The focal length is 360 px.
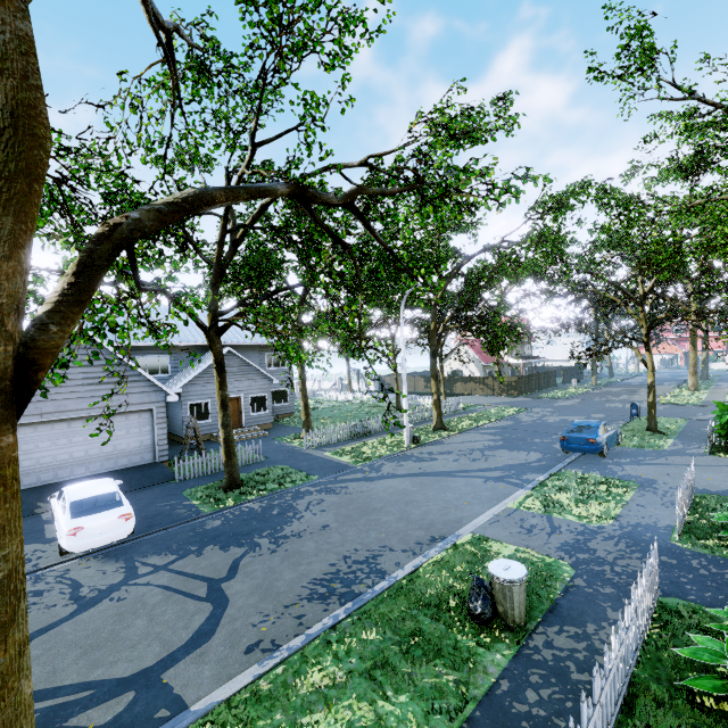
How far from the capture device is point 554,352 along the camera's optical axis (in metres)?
61.6

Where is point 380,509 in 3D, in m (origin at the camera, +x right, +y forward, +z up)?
(0.54, 12.02, -4.79)

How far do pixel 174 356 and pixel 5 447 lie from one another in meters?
24.3

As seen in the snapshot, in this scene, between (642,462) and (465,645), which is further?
(642,462)

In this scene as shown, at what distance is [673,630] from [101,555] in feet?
42.5

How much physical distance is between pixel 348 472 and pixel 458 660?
34.6 feet

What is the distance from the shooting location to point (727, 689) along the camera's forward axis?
4.67 m

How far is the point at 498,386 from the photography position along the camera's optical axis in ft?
134

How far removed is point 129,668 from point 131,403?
1211 cm

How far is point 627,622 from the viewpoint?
5.21 meters

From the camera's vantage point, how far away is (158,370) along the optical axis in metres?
23.9

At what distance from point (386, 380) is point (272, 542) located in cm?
4366

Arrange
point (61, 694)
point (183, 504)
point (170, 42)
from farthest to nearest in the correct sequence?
point (183, 504) → point (170, 42) → point (61, 694)

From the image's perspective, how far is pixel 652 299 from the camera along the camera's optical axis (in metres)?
20.8

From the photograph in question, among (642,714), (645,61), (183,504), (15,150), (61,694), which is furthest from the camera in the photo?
(645,61)

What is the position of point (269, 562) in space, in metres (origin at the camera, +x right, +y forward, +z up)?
(-2.38, 9.12, -4.98)

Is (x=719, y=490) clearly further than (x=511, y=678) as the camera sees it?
Yes

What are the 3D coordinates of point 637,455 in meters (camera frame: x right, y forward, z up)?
(12.15, 16.17, -4.07)

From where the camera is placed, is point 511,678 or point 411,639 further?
point 411,639

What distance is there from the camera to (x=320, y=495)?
1349 centimetres

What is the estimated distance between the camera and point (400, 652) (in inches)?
240

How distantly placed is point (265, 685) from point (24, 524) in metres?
11.3

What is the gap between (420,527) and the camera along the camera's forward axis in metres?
10.6
